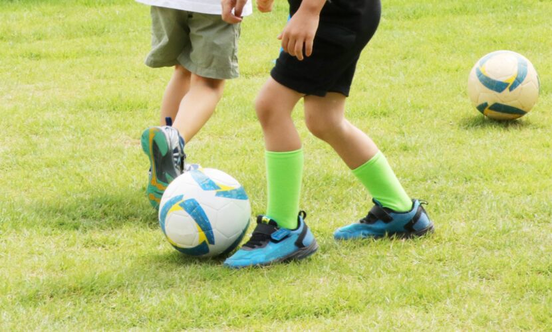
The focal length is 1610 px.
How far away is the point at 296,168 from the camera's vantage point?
23.2 feet

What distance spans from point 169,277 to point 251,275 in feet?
1.13

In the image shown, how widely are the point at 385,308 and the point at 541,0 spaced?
16.8m

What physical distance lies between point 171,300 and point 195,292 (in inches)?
8.5

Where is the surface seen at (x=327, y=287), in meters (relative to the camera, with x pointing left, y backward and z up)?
(-0.21, -6.52, -0.49)

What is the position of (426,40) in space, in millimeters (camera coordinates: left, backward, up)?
(-1723, -18453, 1442)

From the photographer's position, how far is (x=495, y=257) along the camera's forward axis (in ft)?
23.2

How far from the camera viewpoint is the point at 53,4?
2298 cm

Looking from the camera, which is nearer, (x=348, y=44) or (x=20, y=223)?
(x=348, y=44)

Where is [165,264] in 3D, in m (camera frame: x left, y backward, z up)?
(0.49, -7.14, -0.44)

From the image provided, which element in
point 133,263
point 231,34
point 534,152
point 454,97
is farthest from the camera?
point 454,97

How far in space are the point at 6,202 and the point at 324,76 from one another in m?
2.78

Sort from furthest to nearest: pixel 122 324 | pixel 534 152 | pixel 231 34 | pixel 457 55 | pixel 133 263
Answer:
pixel 457 55 → pixel 534 152 → pixel 231 34 → pixel 133 263 → pixel 122 324

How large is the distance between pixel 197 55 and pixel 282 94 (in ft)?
7.21

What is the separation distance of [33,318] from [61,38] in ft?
46.4

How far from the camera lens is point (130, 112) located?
13297 millimetres

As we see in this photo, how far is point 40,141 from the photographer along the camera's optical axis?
11.6m

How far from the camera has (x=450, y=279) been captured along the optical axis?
261 inches

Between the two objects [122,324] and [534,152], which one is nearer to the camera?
[122,324]

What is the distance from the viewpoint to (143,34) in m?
19.9

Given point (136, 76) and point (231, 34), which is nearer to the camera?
point (231, 34)

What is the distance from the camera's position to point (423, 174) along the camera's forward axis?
972 centimetres

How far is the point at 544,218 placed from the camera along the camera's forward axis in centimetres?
809
